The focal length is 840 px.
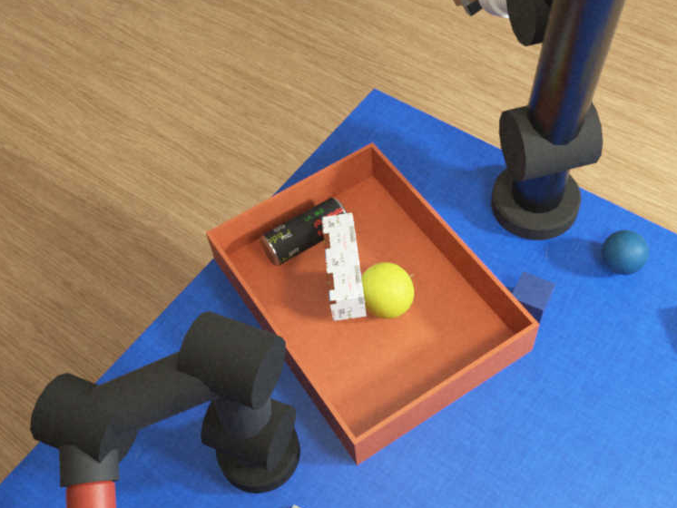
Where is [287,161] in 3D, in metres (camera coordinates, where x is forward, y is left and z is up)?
(2.204, 0.135, 0.244)

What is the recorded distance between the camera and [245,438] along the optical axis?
3.287 ft

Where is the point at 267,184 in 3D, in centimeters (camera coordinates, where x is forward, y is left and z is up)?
(216.4, 18.4, 17.9)

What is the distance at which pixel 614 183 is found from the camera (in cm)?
209.8

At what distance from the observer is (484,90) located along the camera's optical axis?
230.2 centimetres

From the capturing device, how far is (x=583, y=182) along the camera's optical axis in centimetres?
210.6

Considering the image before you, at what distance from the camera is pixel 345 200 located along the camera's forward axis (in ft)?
4.443

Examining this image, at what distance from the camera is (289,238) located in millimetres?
1259

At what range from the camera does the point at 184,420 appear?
45.78 inches

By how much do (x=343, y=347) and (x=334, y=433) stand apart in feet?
0.422

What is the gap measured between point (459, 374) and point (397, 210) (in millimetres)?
340

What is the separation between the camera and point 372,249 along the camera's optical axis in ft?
4.258

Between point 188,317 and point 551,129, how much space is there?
0.588 metres

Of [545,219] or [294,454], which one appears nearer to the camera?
[294,454]

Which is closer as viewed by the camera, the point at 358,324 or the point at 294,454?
the point at 294,454

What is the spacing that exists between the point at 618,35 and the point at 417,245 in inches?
55.91

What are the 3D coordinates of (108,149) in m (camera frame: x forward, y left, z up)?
(2.266, 0.619, 0.282)

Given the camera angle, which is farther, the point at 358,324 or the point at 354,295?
the point at 358,324

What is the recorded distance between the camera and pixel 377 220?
1.328 meters

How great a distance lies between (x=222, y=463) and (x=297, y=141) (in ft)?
4.225

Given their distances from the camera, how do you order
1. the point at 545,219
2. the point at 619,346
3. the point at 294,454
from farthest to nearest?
the point at 545,219 → the point at 619,346 → the point at 294,454

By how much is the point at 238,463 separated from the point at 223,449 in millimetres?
71

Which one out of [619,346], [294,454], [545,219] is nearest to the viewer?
[294,454]
